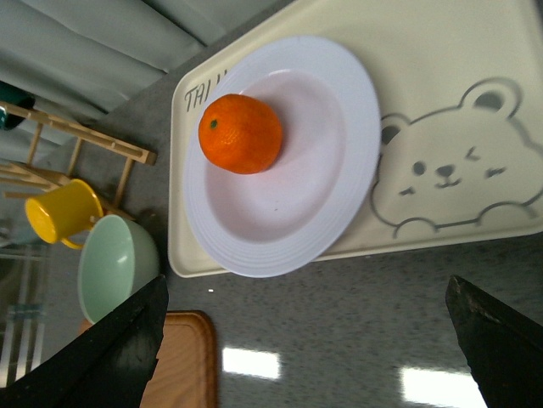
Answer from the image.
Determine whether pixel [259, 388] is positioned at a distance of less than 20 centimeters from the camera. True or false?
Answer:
false
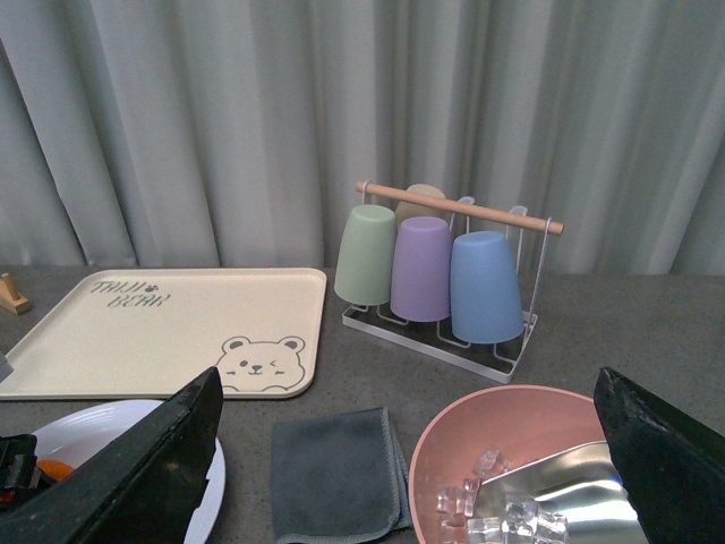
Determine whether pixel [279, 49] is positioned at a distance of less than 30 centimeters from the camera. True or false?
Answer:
false
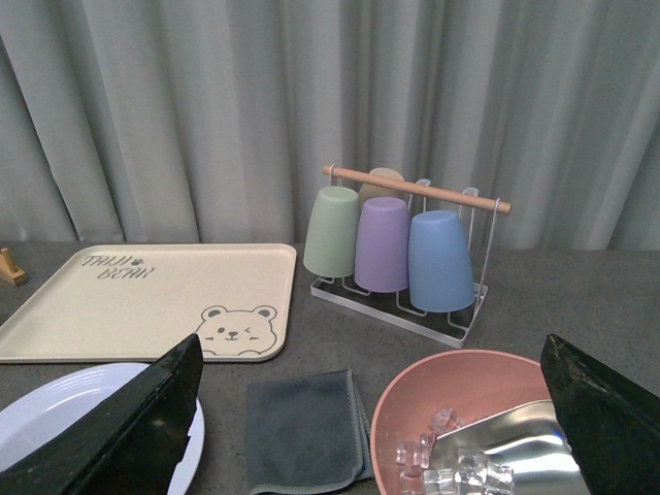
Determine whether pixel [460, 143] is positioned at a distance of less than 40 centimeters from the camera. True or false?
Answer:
false
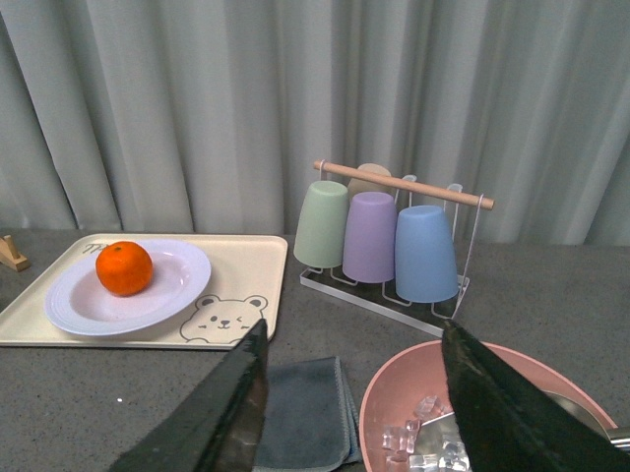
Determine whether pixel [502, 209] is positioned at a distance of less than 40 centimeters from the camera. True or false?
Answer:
false
